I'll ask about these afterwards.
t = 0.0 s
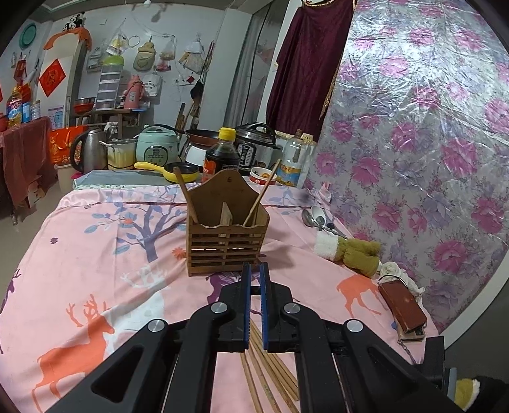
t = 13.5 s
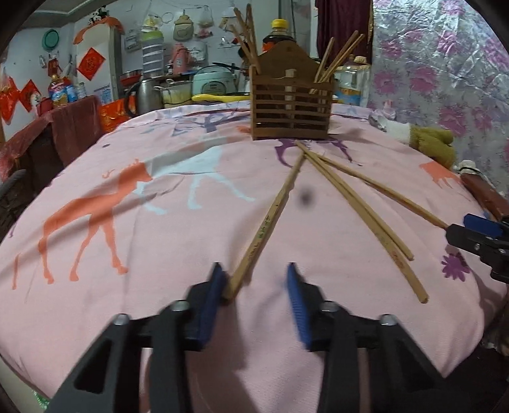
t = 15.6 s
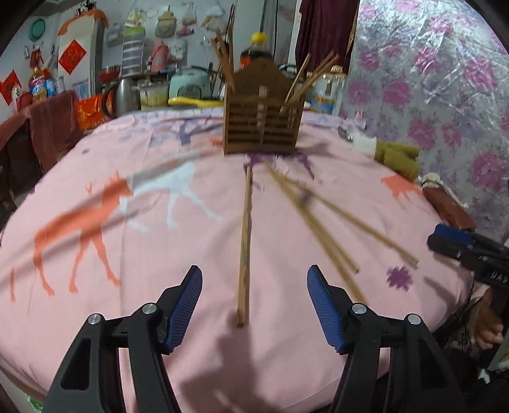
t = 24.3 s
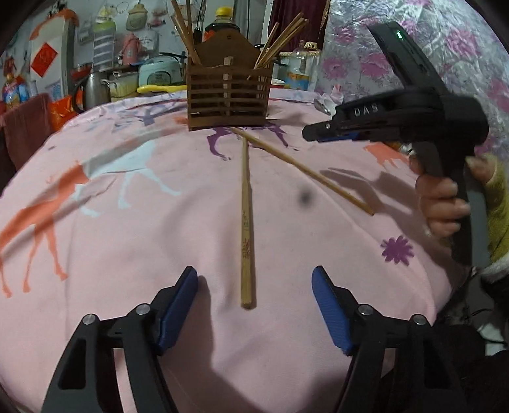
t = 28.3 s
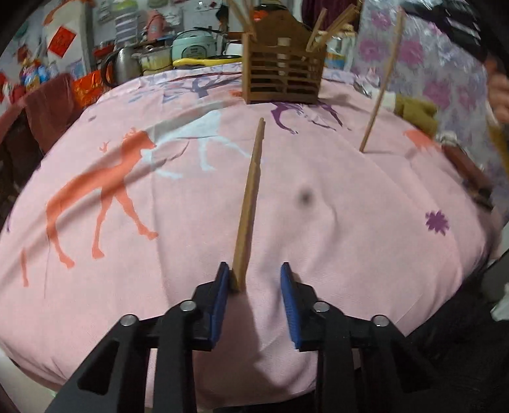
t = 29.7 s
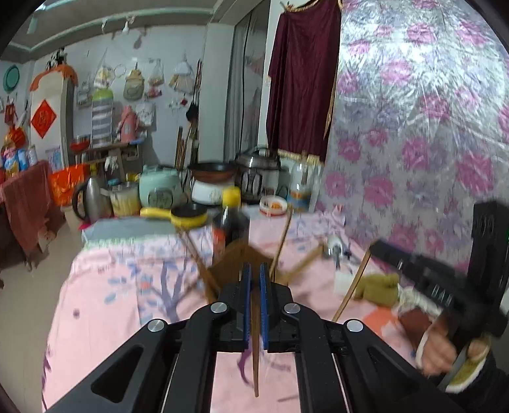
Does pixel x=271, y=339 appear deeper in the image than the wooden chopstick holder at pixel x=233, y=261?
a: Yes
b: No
b
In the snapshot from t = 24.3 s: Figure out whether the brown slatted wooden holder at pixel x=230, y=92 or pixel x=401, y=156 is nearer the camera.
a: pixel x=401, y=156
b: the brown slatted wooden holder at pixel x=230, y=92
b
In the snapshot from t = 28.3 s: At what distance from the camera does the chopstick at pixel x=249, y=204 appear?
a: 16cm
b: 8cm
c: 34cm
a
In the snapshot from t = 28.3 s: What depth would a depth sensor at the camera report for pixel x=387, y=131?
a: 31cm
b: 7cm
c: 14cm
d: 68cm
a
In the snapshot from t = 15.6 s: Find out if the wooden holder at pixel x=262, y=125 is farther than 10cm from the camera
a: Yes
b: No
a
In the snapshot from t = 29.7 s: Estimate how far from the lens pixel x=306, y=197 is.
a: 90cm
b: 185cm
a
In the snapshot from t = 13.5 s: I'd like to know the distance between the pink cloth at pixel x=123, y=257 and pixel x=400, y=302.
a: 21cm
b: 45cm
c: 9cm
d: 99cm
a
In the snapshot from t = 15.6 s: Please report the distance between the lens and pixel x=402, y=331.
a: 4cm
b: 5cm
b
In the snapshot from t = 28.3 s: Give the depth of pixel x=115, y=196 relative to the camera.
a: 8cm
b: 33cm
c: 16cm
c
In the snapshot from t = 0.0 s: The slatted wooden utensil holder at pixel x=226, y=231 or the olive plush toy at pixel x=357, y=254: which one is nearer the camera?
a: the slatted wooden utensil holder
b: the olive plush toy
a
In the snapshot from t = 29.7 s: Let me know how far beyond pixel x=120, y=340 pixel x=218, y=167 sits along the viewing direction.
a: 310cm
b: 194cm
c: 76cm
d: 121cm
c
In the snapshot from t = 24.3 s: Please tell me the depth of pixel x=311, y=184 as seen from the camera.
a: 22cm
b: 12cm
a
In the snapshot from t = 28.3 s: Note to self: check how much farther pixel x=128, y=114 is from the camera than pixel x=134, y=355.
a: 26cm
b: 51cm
a
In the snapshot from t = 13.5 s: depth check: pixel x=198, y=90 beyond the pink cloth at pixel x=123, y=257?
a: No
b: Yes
b
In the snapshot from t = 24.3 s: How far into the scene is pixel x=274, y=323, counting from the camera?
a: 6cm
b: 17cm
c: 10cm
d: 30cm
c
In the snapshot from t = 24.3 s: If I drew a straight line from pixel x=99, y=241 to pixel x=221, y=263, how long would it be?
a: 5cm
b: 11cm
b
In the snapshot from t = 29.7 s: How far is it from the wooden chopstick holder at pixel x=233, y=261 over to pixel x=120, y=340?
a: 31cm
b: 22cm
a
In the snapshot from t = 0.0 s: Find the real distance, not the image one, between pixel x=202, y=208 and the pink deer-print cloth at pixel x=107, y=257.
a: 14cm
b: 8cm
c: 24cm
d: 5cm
c
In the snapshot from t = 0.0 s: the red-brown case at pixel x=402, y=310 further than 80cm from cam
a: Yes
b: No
b
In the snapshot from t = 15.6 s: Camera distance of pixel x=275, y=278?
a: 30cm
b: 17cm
b
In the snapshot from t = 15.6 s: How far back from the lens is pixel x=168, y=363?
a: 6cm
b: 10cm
b
